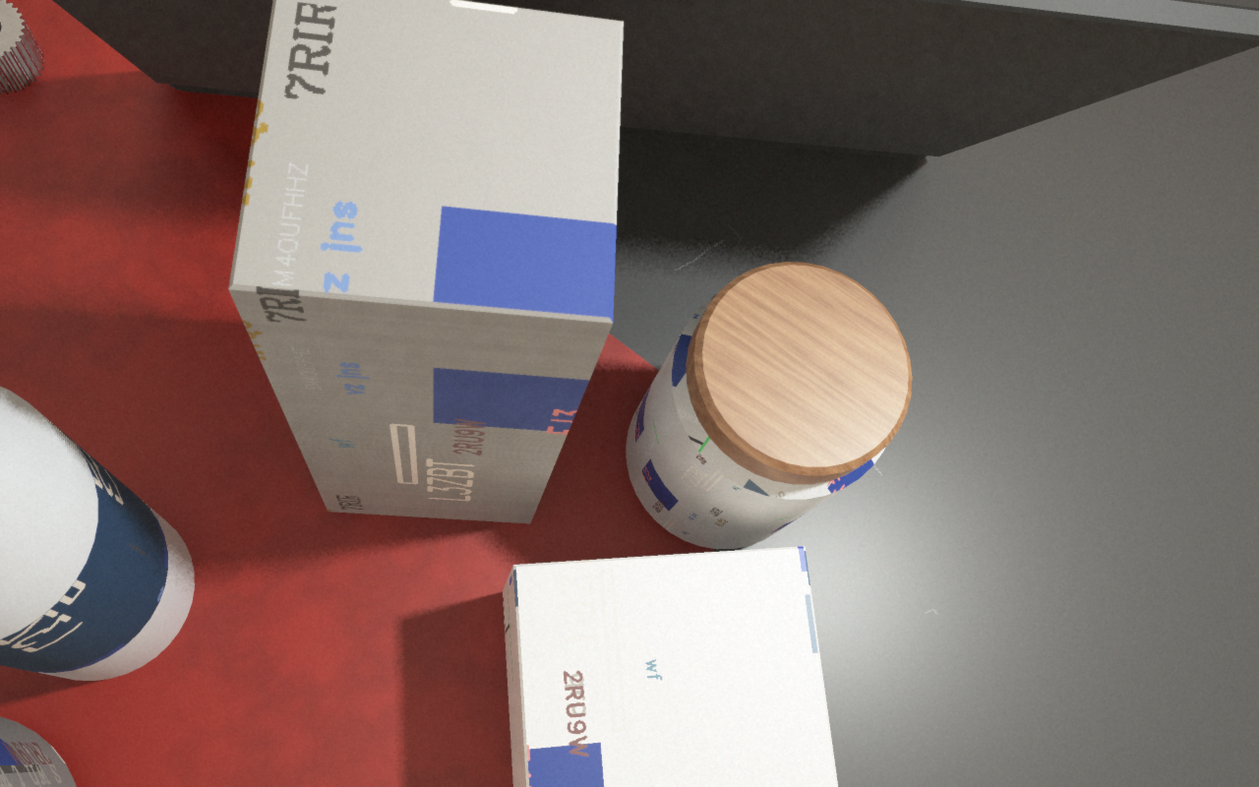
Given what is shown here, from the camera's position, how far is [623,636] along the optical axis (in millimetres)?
336

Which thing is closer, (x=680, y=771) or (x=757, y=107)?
(x=680, y=771)

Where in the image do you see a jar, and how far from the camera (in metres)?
(768,405), 0.312 metres

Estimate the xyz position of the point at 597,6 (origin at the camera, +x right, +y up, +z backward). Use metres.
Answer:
(-0.008, 0.101, -0.287)

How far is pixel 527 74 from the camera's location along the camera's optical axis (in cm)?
22.8

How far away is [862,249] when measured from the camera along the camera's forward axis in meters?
0.463

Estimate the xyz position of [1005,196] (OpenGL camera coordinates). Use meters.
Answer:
(0.165, 0.087, -0.484)

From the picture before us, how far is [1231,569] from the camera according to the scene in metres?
0.446

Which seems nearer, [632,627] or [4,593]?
[4,593]

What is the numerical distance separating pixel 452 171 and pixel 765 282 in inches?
5.14

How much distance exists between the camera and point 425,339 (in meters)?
0.226

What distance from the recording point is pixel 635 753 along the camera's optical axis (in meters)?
0.326

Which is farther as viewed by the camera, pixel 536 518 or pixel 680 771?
pixel 536 518

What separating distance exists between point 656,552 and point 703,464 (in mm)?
88

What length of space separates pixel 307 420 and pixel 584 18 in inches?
4.89

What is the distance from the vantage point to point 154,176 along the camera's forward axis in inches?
16.56

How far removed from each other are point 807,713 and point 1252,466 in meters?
0.251

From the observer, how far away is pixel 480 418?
10.94 inches
